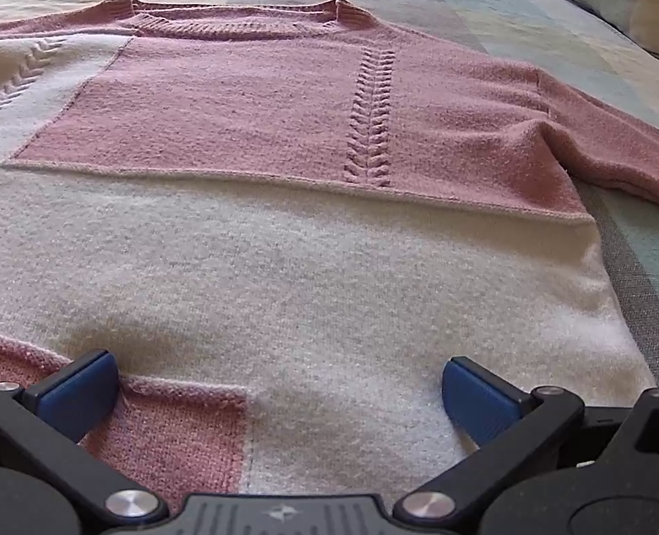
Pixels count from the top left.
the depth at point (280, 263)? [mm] 182
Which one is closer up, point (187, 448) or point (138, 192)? point (187, 448)
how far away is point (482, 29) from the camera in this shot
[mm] 469
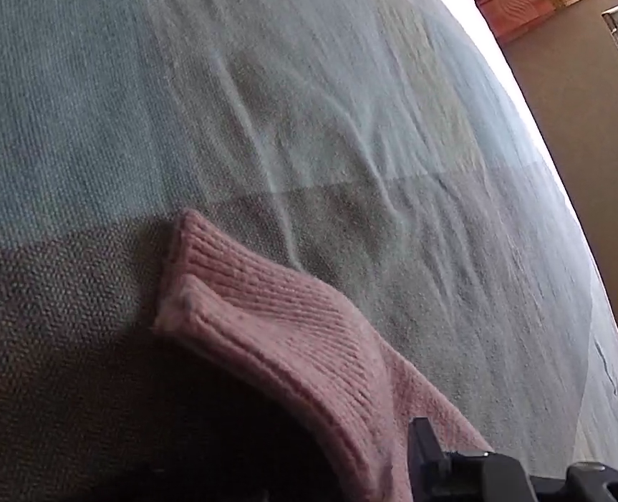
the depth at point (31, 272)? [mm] 86
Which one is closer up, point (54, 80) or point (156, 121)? point (54, 80)
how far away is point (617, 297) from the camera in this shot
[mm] 2140
